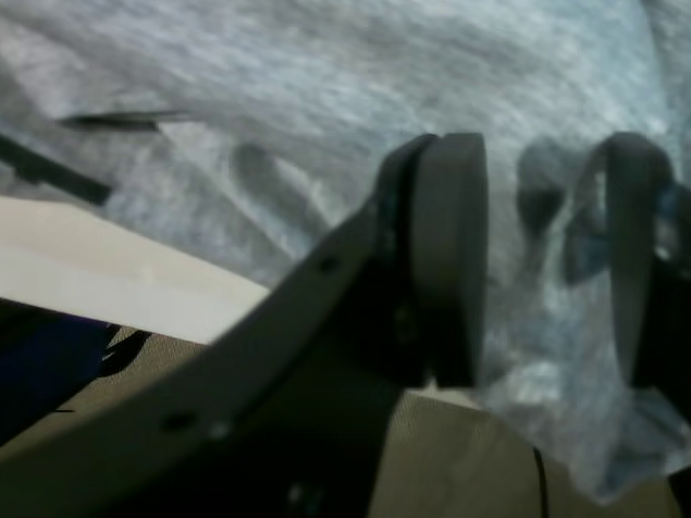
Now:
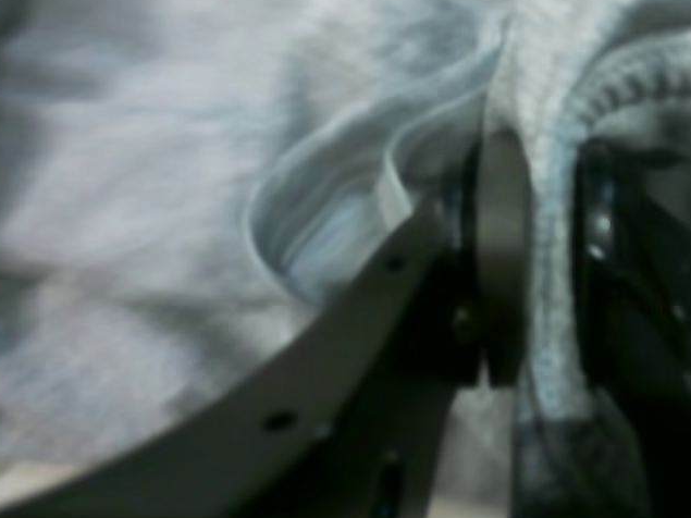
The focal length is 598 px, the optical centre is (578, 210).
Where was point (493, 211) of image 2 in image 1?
moved
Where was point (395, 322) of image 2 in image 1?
on the gripper
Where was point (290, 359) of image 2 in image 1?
on the gripper
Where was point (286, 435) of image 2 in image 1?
on the gripper
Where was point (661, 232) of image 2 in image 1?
on the gripper
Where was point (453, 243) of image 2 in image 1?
on the gripper
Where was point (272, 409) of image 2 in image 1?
on the gripper
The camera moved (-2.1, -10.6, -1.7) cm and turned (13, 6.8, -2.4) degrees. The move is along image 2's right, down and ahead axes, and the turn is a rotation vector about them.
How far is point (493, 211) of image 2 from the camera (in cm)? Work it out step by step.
In image 1: it moved, so can't triangulate
Depth by eye: about 9.2 cm
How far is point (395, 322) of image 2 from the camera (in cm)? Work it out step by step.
In image 1: it moves with the camera, so can't triangulate
Depth by eye: about 7.1 cm
